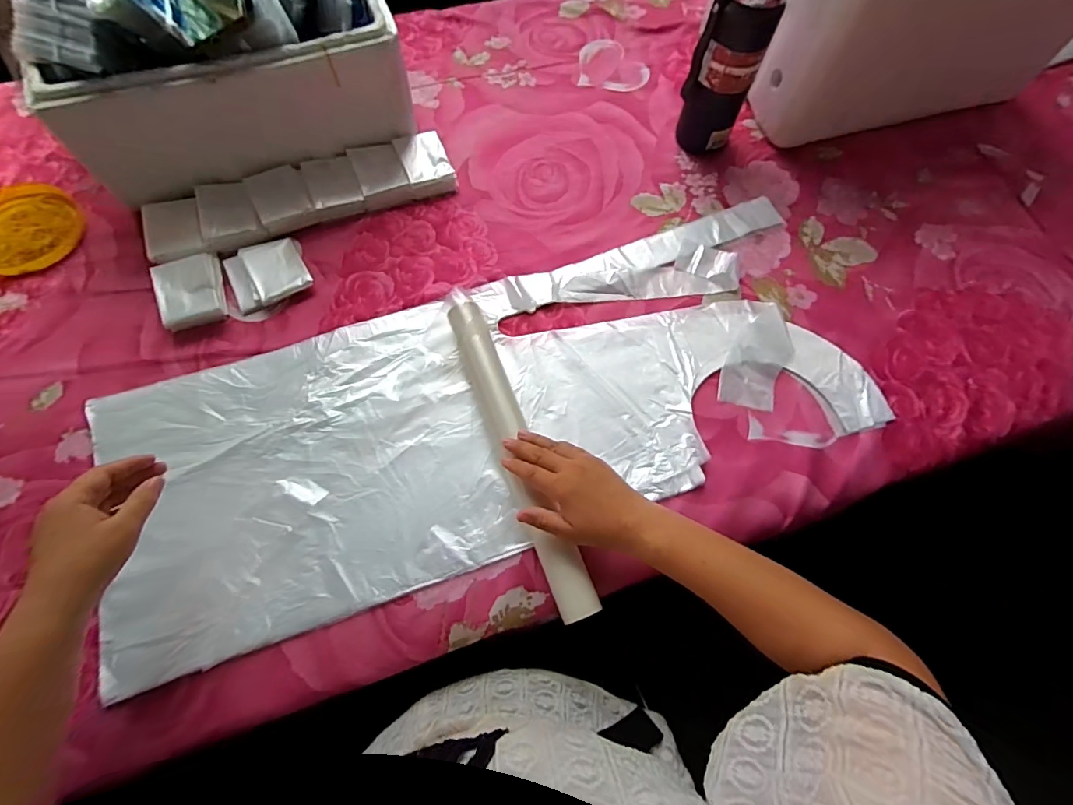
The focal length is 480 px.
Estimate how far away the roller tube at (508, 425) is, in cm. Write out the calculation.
Edges: (453, 295), (583, 620)
Real size ≈ 37.3 cm
Size in the image = √((583 − 453)² + (620 − 295)²) = 350 px
Distance from the camera = focal length × real size ÷ size in the image = 480 × 37.3 ÷ 350 = 51.2 cm
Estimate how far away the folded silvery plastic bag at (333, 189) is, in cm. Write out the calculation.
Edges: (323, 159), (342, 218)
Real size ≈ 8.4 cm
Size in the image = √((342 − 323)² + (218 − 159)²) = 62 px
Distance from the camera = focal length × real size ÷ size in the image = 480 × 8.4 ÷ 62 = 65.0 cm
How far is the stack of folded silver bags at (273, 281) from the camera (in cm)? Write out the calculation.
Edges: (230, 287), (303, 259)
Real size ≈ 10.0 cm
Size in the image = √((303 − 230)² + (287 − 259)²) = 78 px
Distance from the camera = focal length × real size ÷ size in the image = 480 × 10.0 ÷ 78 = 61.5 cm
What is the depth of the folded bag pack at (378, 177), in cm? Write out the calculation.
Edges: (369, 146), (392, 207)
Real size ≈ 9.0 cm
Size in the image = √((392 − 369)² + (207 − 146)²) = 65 px
Distance from the camera = focal length × real size ÷ size in the image = 480 × 9.0 ÷ 65 = 66.5 cm
